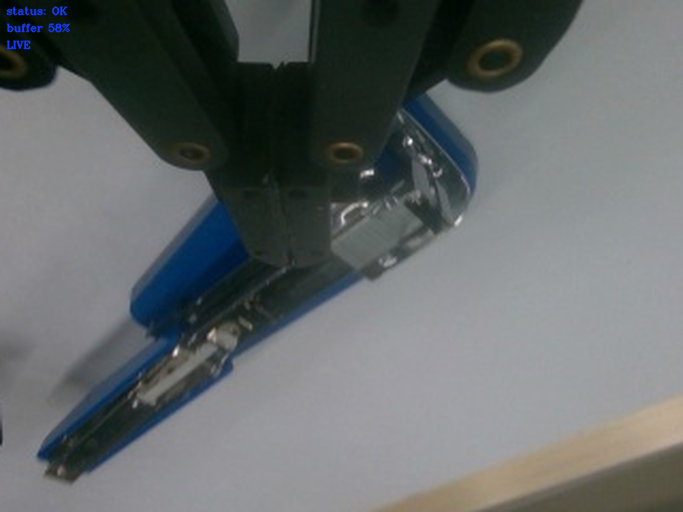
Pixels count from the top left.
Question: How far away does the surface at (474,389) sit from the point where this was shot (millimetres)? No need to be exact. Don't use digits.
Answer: Two hundred twenty-five millimetres.

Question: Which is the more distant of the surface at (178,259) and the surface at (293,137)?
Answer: The surface at (178,259).

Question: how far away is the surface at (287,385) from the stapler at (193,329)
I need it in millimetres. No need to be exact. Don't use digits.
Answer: Eighty-two millimetres.

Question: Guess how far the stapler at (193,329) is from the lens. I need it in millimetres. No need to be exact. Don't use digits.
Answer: One hundred fifty-five millimetres.

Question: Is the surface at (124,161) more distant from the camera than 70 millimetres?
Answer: Yes.

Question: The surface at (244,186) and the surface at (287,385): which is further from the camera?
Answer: The surface at (287,385).

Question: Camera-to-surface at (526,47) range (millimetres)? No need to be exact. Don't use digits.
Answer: Fifty-six millimetres.

